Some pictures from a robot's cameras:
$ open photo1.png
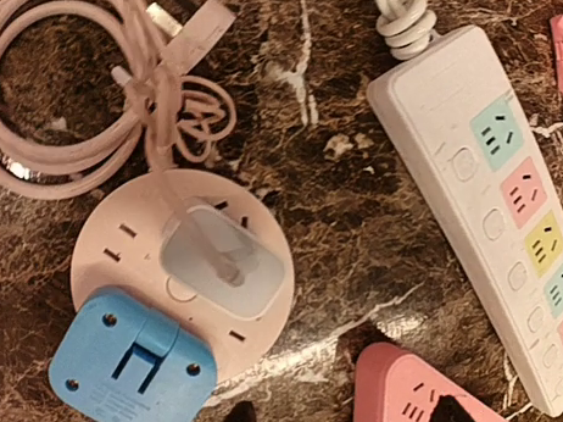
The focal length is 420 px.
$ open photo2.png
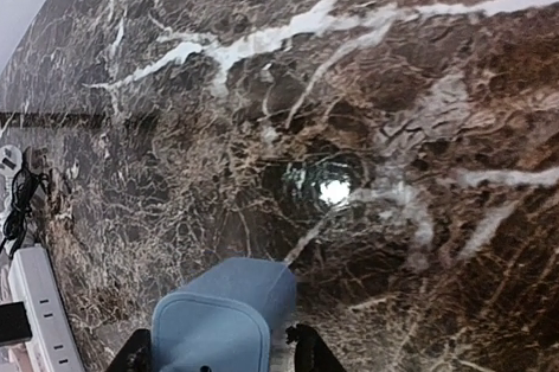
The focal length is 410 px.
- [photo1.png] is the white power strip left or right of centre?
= right
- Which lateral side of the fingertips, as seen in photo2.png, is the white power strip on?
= left
